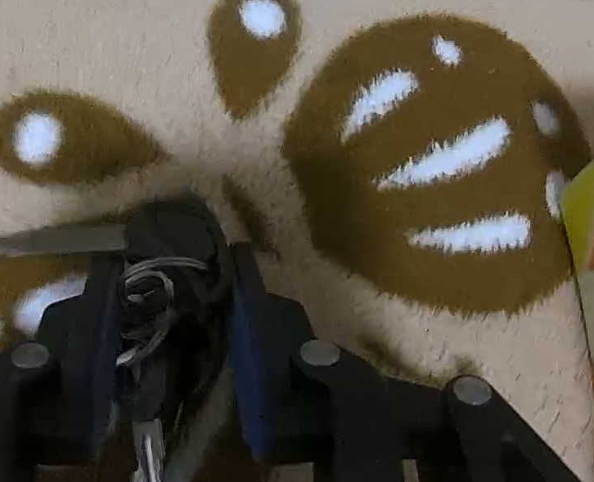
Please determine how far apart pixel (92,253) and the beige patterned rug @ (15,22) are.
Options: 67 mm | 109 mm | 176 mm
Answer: 109 mm
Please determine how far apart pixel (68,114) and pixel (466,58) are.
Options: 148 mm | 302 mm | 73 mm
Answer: 148 mm
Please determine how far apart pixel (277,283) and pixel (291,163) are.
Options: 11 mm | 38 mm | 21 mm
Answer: 38 mm
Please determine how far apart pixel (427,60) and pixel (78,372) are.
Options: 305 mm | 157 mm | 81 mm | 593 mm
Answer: 157 mm
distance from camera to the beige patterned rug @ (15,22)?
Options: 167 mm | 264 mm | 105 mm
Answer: 167 mm
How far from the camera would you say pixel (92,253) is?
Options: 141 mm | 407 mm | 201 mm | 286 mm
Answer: 141 mm
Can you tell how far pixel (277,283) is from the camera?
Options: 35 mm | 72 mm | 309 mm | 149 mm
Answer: 149 mm
